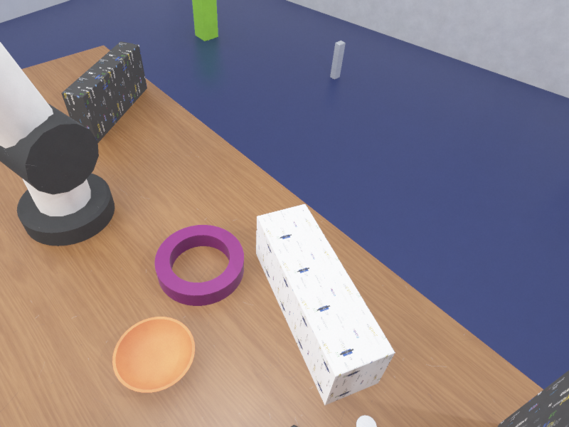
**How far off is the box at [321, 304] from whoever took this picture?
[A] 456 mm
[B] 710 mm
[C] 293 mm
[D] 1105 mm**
[A]

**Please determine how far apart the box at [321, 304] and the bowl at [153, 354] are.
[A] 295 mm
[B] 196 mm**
[B]

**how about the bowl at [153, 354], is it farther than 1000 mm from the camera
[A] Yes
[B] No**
[B]

